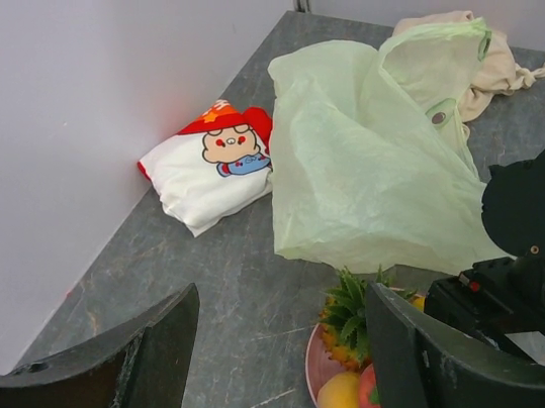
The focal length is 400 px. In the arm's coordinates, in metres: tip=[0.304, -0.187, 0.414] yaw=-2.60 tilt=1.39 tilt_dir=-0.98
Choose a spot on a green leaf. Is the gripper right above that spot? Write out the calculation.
Green leaf: at (354, 322)
Spot straight below the gripper: (356, 401)
Gap right in the picture ≈ 0.011 m
Gap up in the picture ≈ 0.061 m
Picture right, in the arm's axes = (cos(yaw), sin(yaw)) = (cos(-2.60), sin(-2.60)) = (-0.857, -0.516)
Picture up, in the arm's axes = (-sin(yaw), cos(yaw)) = (0.516, -0.857)
Move = gap right · picture right + gap up · picture up = 0.011 · (-0.857, -0.516) + 0.061 · (0.516, -0.857) = (0.022, -0.058) m
New position = tip + move = (0.304, -0.187) + (0.022, -0.058) = (0.326, -0.245) m
Length of the move = √(0.022² + (-0.058)²) = 0.062 m
Lined up (within 0.02 m)? 0.062 ≥ 0.02, so no
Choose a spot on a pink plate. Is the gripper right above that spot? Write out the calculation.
Pink plate: at (321, 368)
Spot straight below the gripper: (356, 401)
Gap right in the picture ≈ -0.047 m
Gap up in the picture ≈ 0.050 m
Picture right, in the arm's axes = (cos(yaw), sin(yaw)) = (cos(-2.60), sin(-2.60)) = (-0.857, -0.516)
Picture up, in the arm's axes = (-sin(yaw), cos(yaw)) = (0.516, -0.857)
Move = gap right · picture right + gap up · picture up = -0.047 · (-0.857, -0.516) + 0.050 · (0.516, -0.857) = (0.066, -0.019) m
New position = tip + move = (0.304, -0.187) + (0.066, -0.019) = (0.370, -0.206) m
Length of the move = √(0.066² + (-0.019)²) = 0.069 m
Lined up (within 0.02 m)? 0.069 ≥ 0.02, so no
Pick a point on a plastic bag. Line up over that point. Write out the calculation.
Plastic bag: at (376, 186)
Spot straight below the gripper: (356, 401)
Gap right in the picture ≈ 0.049 m
Gap up in the picture ≈ 0.216 m
Picture right, in the arm's axes = (cos(yaw), sin(yaw)) = (cos(-2.60), sin(-2.60)) = (-0.857, -0.516)
Picture up, in the arm's axes = (-sin(yaw), cos(yaw)) = (0.516, -0.857)
Move = gap right · picture right + gap up · picture up = 0.049 · (-0.857, -0.516) + 0.216 · (0.516, -0.857) = (0.069, -0.210) m
New position = tip + move = (0.304, -0.187) + (0.069, -0.210) = (0.373, -0.397) m
Length of the move = √(0.069² + (-0.210)²) = 0.221 m
Lined up before moving (within 0.02 m)? 0.221 ≥ 0.02, so no
